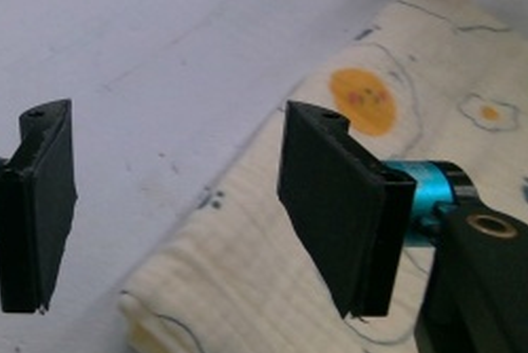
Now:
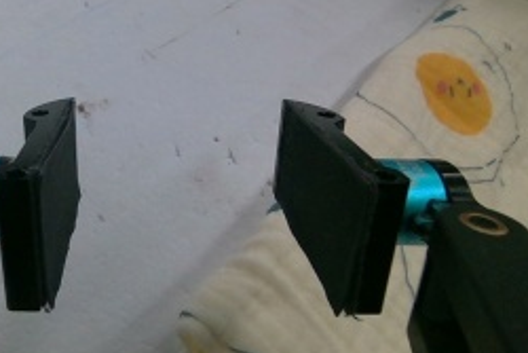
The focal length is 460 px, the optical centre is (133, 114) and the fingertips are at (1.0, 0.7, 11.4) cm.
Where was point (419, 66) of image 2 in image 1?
[332, 80]
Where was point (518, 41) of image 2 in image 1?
[422, 52]
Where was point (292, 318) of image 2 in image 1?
[208, 290]
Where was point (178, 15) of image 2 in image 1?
[131, 52]
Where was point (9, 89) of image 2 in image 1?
out of view
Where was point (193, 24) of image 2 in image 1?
[144, 58]
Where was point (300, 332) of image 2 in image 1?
[215, 301]
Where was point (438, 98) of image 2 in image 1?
[349, 106]
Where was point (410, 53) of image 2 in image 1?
[325, 70]
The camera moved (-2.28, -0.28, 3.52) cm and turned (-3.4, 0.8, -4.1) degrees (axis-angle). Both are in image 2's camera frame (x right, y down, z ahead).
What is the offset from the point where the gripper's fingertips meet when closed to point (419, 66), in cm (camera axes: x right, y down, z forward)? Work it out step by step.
Match in image 1: (332, 80)
Lens distortion: small
Without the rotation = (332, 80) rotated by (3.4, -0.8, 4.1) degrees = (328, 67)
Disparity in x = 328 - 419 = -91 px
Pixels from centre = 328 - 133 = 195 px
Depth = (focal length * move right - pixels from centre * move ahead) / disparity = (460 * (-2.28) - 195 * 3.52) / (-91) = (-1048.8 - 686.4) / (-91) = -1735.2 / (-91) = 19.1 cm
Right of the camera = (x - centre x) * depth / focal length = (419 - 133) * 19.1 / 460 = 11.9 cm
Down from the camera = (y - centre y) * depth / focal length = (66 - 114) * 19.1 / 460 = -2.0 cm
From the fingertips = (right, down, depth) - fingertips = (11.9, -2.0, 19.1) - (1.0, 0.7, 11.4) = (10.9, -2.7, 7.7) cm
Between the fingers? no
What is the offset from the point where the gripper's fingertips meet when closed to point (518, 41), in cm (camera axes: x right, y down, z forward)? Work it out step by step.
Match in image 1: (422, 52)
Lens distortion: small
Without the rotation = (422, 52) rotated by (3.4, -0.8, 4.1) degrees = (420, 45)
Disparity in x = 420 - 518 = -98 px
Pixels from centre = 420 - 133 = 287 px
Depth = (focal length * move right - pixels from centre * move ahead) / disparity = (460 * (-2.28) - 287 * 3.52) / (-98) = (-1048.8 - 1010.24) / (-98) = -2059.04 / (-98) = 21.0 cm
Right of the camera: about 17.8 cm
Down from the camera: about -3.4 cm
From the fingertips = (right, down, depth) - fingertips = (17.8, -3.4, 21.0) - (1.0, 0.7, 11.4) = (16.8, -4.1, 9.6) cm
Between the fingers? no
